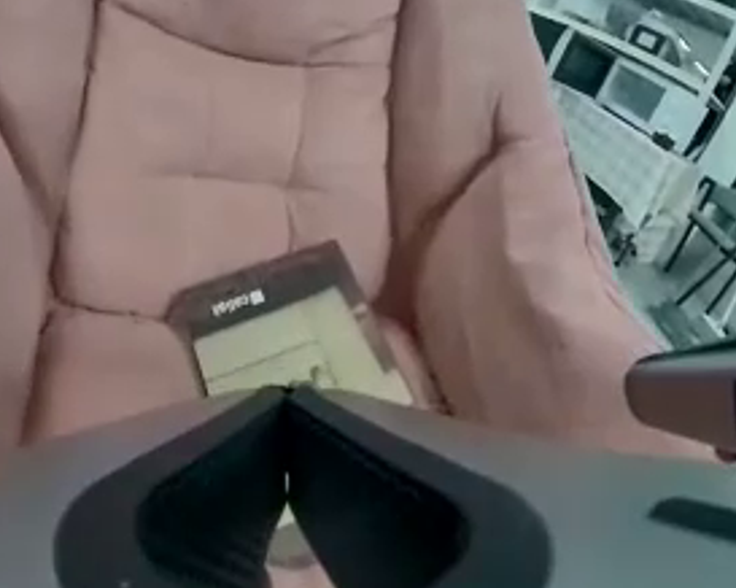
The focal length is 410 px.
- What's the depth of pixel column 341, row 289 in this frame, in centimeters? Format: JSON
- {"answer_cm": 38.0}
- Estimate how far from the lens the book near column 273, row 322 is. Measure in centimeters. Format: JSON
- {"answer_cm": 35.5}
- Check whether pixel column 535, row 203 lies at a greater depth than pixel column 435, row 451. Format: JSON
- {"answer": true}
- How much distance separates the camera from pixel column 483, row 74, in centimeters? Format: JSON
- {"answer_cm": 40.4}
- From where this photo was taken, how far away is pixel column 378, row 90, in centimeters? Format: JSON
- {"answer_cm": 43.6}
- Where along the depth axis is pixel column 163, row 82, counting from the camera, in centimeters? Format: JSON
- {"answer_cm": 31.4}
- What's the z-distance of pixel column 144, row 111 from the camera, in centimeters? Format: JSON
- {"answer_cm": 30.9}
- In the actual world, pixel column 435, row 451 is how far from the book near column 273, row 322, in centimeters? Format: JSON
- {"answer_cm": 28.5}
